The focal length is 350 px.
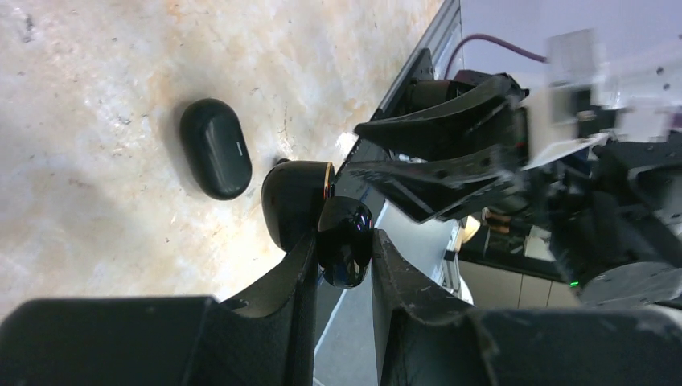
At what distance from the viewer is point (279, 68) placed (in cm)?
28.1

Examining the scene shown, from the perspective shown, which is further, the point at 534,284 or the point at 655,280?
the point at 534,284

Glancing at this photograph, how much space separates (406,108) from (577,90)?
0.32 m

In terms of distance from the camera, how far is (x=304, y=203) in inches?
5.46

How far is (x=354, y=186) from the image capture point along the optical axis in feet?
1.36

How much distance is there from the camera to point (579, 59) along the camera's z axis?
18.6cm

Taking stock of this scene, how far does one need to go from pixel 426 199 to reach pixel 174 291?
193 millimetres

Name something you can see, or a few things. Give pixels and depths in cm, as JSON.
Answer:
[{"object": "closed black oval pebble", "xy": [213, 149], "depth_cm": 21.0}, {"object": "open black charging case", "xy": [296, 202], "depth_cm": 13.9}]

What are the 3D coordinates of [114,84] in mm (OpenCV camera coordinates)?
(-120, -56, 177)

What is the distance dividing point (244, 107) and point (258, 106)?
1.4cm

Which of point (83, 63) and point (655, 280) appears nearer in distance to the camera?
point (83, 63)

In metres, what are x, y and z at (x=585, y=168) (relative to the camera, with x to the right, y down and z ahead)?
(0.192, -0.020, 0.278)

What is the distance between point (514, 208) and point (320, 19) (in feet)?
0.77

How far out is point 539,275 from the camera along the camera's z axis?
391.5 centimetres

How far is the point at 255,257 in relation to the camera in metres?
0.29

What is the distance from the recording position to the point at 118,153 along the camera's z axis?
0.18 metres

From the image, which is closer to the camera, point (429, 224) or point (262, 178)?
point (262, 178)

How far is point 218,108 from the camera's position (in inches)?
8.31
